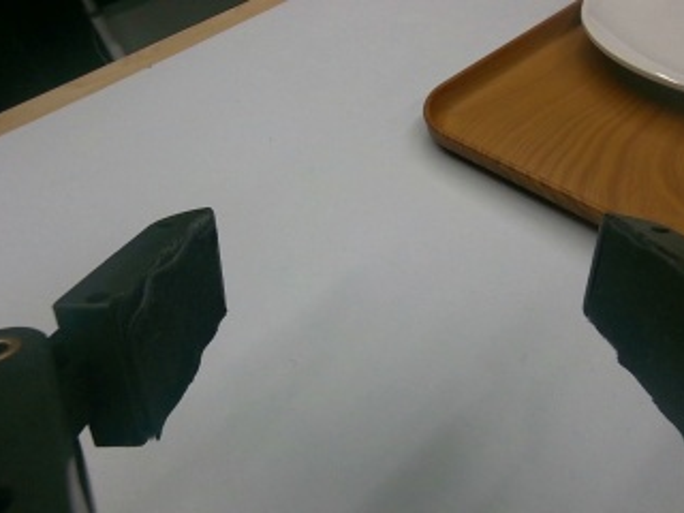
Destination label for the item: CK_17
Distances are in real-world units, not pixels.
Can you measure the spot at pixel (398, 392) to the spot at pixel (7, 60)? 1.631m.
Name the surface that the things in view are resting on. A plain white tabletop
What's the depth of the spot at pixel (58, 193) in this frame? 0.273m.
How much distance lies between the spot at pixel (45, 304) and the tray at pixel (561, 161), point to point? 0.236m.
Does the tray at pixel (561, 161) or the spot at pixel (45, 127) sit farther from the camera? The spot at pixel (45, 127).
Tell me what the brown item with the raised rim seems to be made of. It seems to be made of wood.
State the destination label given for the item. The destination label is CK_17.
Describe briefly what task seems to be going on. Unclear; perhaps handling tableware with an open gripper
